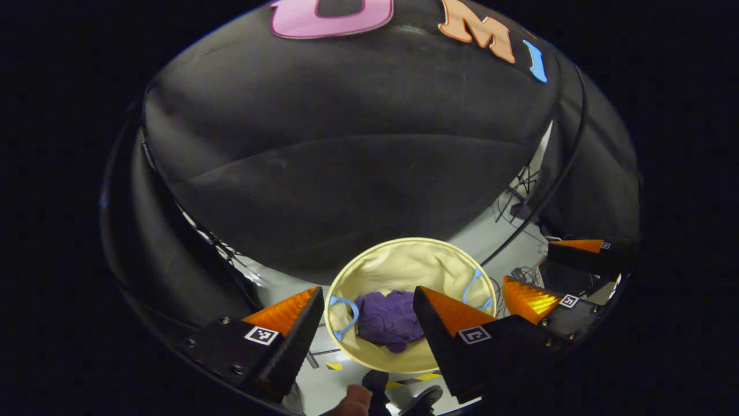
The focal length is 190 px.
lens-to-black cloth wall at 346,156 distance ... 41.1 centimeters
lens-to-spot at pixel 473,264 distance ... 36.8 centimeters
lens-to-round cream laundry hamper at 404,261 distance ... 48.0 centimeters
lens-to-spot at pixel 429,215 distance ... 68.9 centimeters
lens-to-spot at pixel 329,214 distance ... 52.9 centimeters
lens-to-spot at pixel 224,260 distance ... 52.2 centimeters
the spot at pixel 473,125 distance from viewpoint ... 39.8 centimeters
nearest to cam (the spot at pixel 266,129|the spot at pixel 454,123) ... the spot at pixel 266,129
